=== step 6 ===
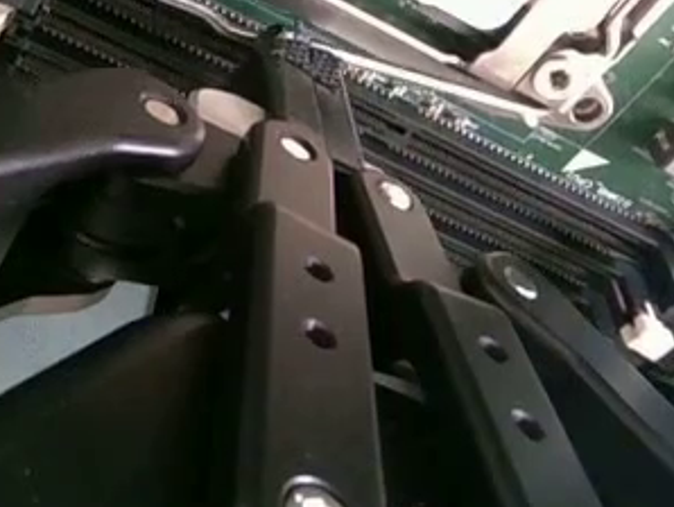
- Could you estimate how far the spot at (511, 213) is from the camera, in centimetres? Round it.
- Approximately 19 centimeters.
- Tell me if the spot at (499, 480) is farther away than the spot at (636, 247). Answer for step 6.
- No.
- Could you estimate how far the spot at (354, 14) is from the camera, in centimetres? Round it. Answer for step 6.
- Approximately 15 centimeters.
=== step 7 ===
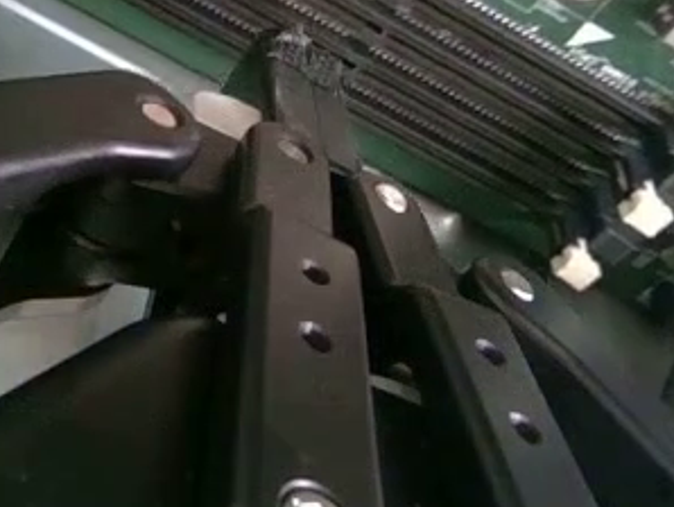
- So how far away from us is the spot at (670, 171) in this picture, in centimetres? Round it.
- Approximately 19 centimeters.
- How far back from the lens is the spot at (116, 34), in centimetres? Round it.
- Approximately 19 centimeters.
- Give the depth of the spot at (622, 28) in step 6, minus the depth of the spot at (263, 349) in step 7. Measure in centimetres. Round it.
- 7 centimeters.
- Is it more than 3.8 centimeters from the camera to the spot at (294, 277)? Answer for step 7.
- Yes.
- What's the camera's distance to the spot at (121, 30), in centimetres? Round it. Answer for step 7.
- Approximately 19 centimeters.
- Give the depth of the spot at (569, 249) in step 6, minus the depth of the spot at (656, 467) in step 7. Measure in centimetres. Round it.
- 9 centimeters.
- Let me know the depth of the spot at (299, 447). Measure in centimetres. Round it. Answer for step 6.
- Approximately 7 centimeters.
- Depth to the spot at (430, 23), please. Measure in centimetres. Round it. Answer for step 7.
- Approximately 18 centimeters.
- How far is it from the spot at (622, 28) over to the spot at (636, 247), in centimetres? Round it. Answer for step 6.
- Approximately 5 centimeters.
